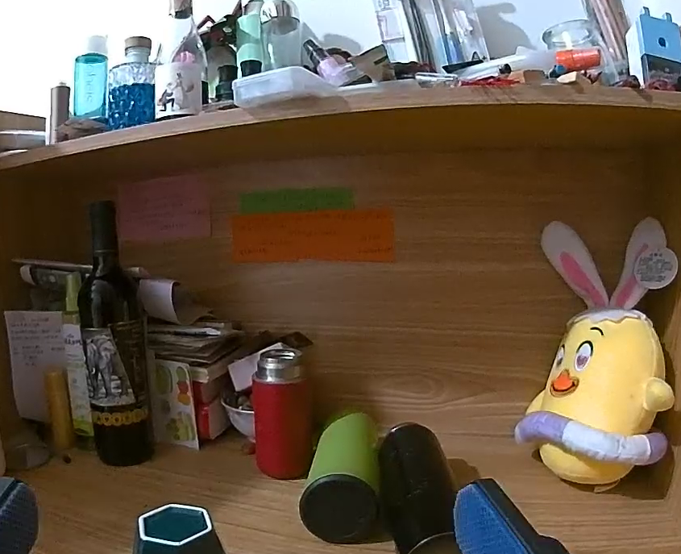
Question: So is the surface at <492, 497> further from the camera than 4.9 cm, would you say? Reply YES or NO.
Answer: YES

Question: So is the surface at <338, 297> further from the camera than 79 cm, would you say? Reply YES or NO.
Answer: NO

Question: So is the surface at <602, 413> further from the camera than 30 cm, would you say? Reply YES or NO.
Answer: YES

Question: So is the surface at <20, 514> further from the camera than 3.9 cm, would you say? Reply YES or NO.
Answer: YES

Question: So is the surface at <47, 552> further from the camera than 22 cm, would you say? Reply YES or NO.
Answer: YES

